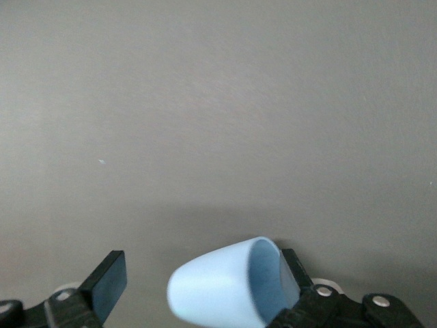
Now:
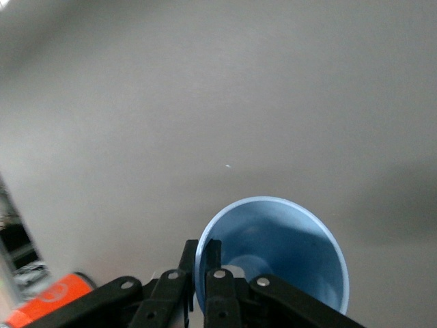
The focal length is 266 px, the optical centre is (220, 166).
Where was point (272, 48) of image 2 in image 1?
[172, 44]
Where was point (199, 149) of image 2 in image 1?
[83, 134]
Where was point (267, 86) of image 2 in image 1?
[159, 84]
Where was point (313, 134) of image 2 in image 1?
[188, 148]
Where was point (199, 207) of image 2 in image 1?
[67, 201]
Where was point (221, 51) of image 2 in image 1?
[128, 35]
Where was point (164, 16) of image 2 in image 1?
out of view
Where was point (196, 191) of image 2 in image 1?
[69, 181]
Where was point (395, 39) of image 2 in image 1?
[280, 68]
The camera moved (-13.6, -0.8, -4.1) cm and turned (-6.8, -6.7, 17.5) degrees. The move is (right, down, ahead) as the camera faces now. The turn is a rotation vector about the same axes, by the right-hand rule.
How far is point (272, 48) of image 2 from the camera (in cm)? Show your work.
Same point in image 1: (172, 44)
Lens distortion: small
Corrected for the turn = (172, 44) rotated by (6.8, 6.7, -17.5) degrees = (161, 24)
Shift in x = 161 - 272 = -111 px
Pixels from centre = 161 - 220 = -59 px
Depth = (focal length × move right - pixels from centre × move ahead) / shift = (266 × (-13.6) - (-59) × (-4.1)) / (-111) = (-3617.6 - 241.9) / (-111) = -3859.5 / (-111) = 34.8 cm
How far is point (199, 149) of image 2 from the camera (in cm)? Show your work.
Same point in image 1: (83, 134)
Lens distortion: small
Corrected for the turn = (83, 134) rotated by (6.8, 6.7, -17.5) degrees = (111, 141)
Shift in x = 111 - 199 = -88 px
Pixels from centre = 111 - 220 = -109 px
Depth = (focal length × move right - pixels from centre × move ahead) / shift = (266 × (-13.6) - (-109) × (-4.1)) / (-88) = (-3617.6 - 446.9) / (-88) = -4064.5 / (-88) = 46.2 cm
